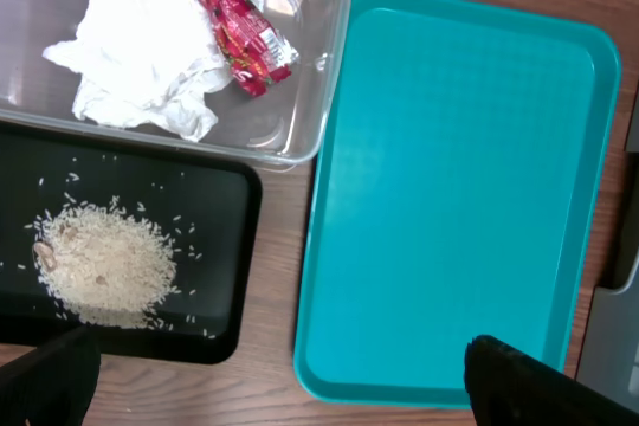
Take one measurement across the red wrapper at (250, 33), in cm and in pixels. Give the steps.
True span ~ 5.2 cm
Edges: (222, 53), (268, 21)
Span in the image = sqrt((268 - 222)**2 + (53 - 21)**2) = 56 px
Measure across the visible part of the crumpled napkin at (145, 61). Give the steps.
True span ~ 15.5 cm
Edges: (52, 45), (231, 77)
Span in the image = sqrt((231 - 52)**2 + (77 - 45)**2) = 182 px
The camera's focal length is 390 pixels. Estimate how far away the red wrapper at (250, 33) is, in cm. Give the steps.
Depth = focal length * true span / span in the image = 390 * 5.2 / 56 = 36.2 cm
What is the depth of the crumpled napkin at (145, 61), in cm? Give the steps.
Depth = focal length * true span / span in the image = 390 * 15.5 / 182 = 33.2 cm
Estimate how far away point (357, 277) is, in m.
0.399
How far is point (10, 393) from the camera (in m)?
0.065
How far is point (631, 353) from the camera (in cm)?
38.9
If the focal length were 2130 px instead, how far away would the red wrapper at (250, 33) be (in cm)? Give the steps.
Depth = focal length * true span / span in the image = 2130 * 5.2 / 56 = 197.8 cm
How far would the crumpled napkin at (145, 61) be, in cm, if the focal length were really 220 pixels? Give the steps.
Depth = focal length * true span / span in the image = 220 * 15.5 / 182 = 18.7 cm
